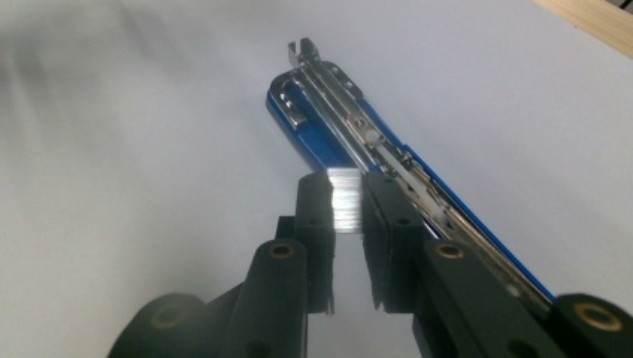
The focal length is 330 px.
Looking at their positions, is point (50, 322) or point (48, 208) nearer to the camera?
point (50, 322)

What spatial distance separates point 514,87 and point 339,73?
0.430ft

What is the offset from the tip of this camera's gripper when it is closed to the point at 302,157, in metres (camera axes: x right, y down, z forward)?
(-0.017, -0.020, 0.094)

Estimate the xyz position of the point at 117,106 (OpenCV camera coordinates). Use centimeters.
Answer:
(-14.4, -5.2, 23.3)

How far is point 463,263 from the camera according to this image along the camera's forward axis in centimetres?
6.4

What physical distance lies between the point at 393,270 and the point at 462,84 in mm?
210

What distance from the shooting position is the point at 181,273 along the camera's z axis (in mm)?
169

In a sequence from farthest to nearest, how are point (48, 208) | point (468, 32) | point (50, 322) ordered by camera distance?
1. point (468, 32)
2. point (48, 208)
3. point (50, 322)

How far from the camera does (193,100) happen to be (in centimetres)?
23.5

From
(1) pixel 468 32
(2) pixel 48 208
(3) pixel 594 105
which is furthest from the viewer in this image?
(1) pixel 468 32

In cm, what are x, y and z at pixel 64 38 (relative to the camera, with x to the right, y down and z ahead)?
(-21.5, -12.1, 27.6)

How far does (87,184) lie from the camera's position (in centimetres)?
19.8

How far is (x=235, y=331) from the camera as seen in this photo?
49mm

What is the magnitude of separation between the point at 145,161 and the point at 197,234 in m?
0.066

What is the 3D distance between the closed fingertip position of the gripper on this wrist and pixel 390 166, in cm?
6.1

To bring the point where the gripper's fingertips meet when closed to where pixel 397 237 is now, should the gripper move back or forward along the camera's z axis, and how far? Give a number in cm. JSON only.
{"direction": "back", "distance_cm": 3.9}

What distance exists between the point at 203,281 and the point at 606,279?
0.206 m

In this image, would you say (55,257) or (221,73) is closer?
(55,257)

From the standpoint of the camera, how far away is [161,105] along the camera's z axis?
0.764 feet

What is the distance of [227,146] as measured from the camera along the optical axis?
0.212 meters

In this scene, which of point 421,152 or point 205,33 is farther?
point 205,33

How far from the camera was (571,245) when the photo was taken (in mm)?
174

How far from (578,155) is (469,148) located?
2.69 inches

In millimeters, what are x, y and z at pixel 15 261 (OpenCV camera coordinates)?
(-162, 45, 174)

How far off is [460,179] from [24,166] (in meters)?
0.275

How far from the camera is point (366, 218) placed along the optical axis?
9.1cm

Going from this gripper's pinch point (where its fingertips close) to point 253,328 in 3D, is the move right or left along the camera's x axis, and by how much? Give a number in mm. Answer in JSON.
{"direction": "left", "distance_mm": 18}
